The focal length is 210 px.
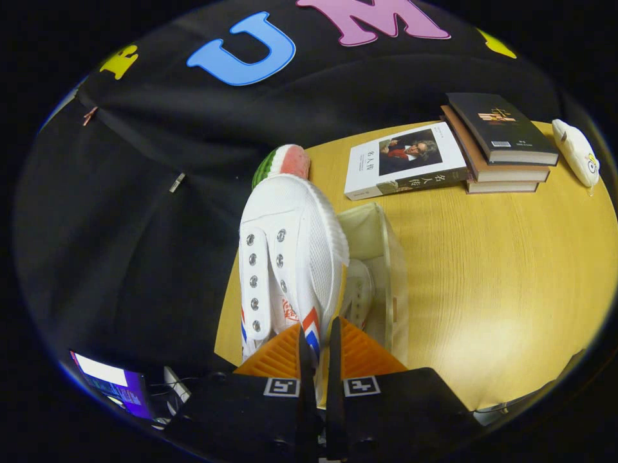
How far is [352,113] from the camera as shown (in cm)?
60.7

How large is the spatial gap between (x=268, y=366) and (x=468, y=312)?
12.91 inches

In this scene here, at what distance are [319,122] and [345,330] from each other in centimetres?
75.3

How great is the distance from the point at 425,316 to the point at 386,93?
2.319ft

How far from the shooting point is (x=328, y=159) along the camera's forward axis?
2.065 ft

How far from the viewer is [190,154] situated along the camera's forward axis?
2.672 ft

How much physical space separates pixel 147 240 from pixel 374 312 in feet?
3.12

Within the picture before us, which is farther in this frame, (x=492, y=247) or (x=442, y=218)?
(x=442, y=218)

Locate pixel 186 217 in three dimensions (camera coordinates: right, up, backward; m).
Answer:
(-0.611, 0.084, -0.925)

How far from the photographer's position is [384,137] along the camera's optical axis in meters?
0.47

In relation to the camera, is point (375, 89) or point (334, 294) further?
point (375, 89)

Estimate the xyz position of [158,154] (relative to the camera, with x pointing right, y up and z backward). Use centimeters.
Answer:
(-74.4, 44.1, -76.9)

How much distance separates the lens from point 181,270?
0.85m

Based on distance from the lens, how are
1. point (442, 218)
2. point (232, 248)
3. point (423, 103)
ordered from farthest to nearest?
1. point (232, 248)
2. point (423, 103)
3. point (442, 218)

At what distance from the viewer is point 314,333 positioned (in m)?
0.12

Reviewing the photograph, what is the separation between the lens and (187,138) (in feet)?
2.41

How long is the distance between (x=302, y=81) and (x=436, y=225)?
2.034ft

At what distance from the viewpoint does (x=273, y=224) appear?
0.16 m

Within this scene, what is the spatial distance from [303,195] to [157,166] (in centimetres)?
107.1

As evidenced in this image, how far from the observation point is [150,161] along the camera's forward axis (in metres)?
0.78

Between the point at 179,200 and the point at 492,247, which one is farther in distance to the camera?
the point at 179,200

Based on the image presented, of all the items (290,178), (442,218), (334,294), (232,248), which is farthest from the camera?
(232,248)

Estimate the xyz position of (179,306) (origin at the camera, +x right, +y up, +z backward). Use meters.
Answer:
(-0.613, -0.392, -0.798)
